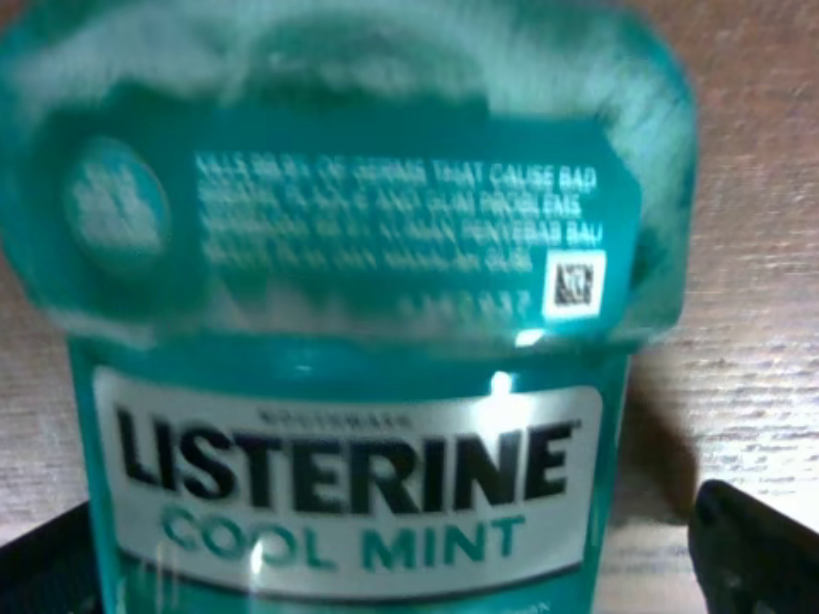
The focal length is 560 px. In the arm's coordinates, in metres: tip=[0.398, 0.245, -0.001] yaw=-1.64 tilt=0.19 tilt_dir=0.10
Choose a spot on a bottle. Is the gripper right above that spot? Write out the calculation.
Bottle: pixel (345, 195)
Where the gripper would land: (425, 488)
Error right in the picture ≈ -0.007 m
Error up in the picture ≈ 0.054 m
Picture right, in the arm's axes = (cos(yaw), sin(yaw)) = (cos(-1.64), sin(-1.64)) = (-0.069, -0.998)
Picture up, in the arm's axes = (-sin(yaw), cos(yaw)) = (0.998, -0.069)
Move = error right × picture right + error up × picture up = -0.007 × (-0.069, -0.998) + 0.054 × (0.998, -0.069) = (0.054, 0.003) m
Target = tip + move = (0.398, 0.245) + (0.054, 0.003) = (0.452, 0.248) m
Length of the move = √(0.054² + 0.003²) = 0.054 m
Lined up (within 0.02 m)? 0.054 ≥ 0.02, so no
